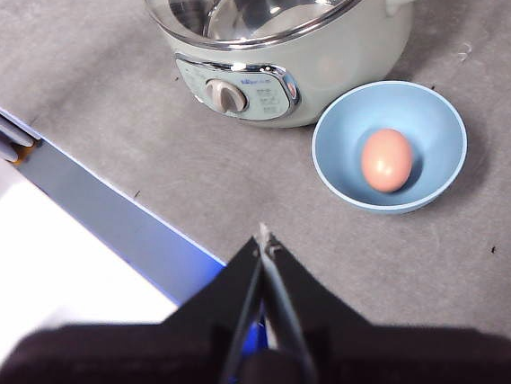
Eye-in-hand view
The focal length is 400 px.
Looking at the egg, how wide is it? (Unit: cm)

4.1

